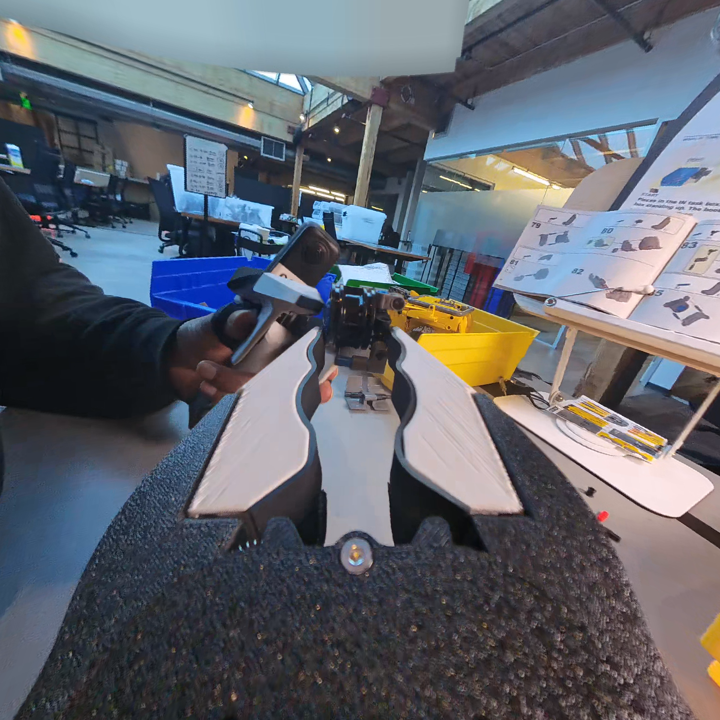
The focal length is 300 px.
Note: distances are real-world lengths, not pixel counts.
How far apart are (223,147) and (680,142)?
89.72 inches

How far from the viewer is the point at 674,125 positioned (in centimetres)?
38.3

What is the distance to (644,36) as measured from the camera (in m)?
2.902

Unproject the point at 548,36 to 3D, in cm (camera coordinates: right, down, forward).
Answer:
(212.3, -363.2, 339.6)

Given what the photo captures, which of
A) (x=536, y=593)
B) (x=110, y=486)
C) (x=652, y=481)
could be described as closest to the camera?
(x=536, y=593)

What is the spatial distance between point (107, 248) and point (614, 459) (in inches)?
209.12

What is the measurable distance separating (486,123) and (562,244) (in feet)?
17.797

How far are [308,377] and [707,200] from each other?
19.45 inches

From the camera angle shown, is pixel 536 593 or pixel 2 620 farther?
pixel 2 620

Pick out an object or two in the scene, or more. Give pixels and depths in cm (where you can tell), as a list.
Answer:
- instruction booklet (603, 265): 36.3 cm
- grey table (350, 448): 31.0 cm
- blue bin (187, 280): 53.9 cm
- green bin (411, 283)
- yellow bin (467, 350): 44.2 cm
- sticker sheet (608, 424): 45.1 cm

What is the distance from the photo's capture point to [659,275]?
33.5cm

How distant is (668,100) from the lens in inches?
108.92

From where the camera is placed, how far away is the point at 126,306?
296 mm

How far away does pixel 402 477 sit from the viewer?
0.074 metres

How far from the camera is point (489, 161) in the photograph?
4.888 meters

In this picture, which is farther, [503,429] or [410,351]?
[410,351]

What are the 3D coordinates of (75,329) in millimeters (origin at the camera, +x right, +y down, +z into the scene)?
(-255, -27, 271)

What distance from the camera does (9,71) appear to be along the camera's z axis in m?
4.610
